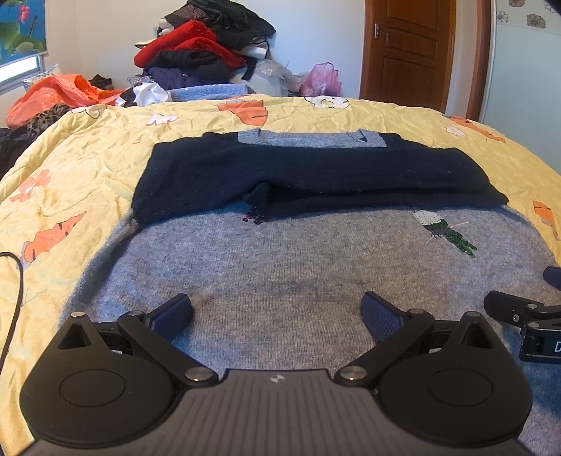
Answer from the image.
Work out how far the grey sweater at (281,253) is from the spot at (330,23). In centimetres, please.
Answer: I get 231.1cm.
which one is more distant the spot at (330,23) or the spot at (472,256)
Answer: The farther one is the spot at (330,23).
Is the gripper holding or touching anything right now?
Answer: Yes, grey fabric at both fingertips.
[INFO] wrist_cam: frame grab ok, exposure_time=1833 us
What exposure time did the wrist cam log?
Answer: The logged exposure time is 1833 us.
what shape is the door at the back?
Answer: Rectangular.
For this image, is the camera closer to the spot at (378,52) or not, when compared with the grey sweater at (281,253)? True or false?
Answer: False
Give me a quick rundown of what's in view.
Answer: A grey and navy garment is spread out on a surface with a yellow patterned cover. Behind it are piles of clothes and some plastic bags, with a brown door in the background. Black gripper hardware fills the bottom of the frame.
